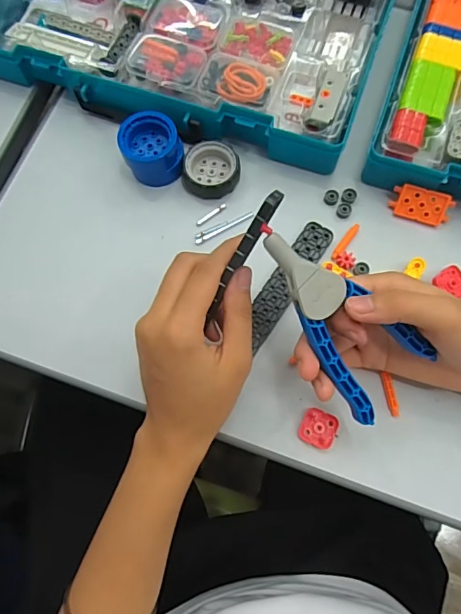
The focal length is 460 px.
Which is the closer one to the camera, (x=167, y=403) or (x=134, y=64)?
(x=167, y=403)

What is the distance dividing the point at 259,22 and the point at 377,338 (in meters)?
0.304

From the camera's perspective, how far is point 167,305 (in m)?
0.280

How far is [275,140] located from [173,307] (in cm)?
19.1

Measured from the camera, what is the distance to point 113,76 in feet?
1.337

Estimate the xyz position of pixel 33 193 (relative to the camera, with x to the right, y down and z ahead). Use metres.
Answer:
(-0.175, -0.100, 0.405)

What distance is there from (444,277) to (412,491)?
162 mm

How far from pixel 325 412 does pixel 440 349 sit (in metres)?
0.094

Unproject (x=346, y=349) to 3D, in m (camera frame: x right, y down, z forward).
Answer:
(0.083, 0.030, 0.328)

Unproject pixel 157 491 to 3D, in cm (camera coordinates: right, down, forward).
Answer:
(-4.8, 12.1, 30.0)

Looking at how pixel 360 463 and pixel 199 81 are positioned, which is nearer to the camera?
pixel 360 463

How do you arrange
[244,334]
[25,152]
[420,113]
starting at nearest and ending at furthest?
[244,334] < [420,113] < [25,152]

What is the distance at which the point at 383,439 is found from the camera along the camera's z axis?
33.1 cm

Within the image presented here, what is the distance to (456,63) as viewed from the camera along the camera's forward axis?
1.277 feet

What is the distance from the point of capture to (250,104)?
15.24 inches

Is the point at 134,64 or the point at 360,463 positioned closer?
the point at 360,463

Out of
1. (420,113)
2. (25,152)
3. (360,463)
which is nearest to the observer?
(360,463)

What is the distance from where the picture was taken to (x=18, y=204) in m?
0.401

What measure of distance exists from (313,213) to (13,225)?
0.258m

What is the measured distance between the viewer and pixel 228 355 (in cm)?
28.7

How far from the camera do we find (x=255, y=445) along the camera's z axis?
1.093 feet

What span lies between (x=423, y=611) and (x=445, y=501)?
24.8 centimetres

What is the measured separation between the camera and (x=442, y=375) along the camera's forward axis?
12.29 inches
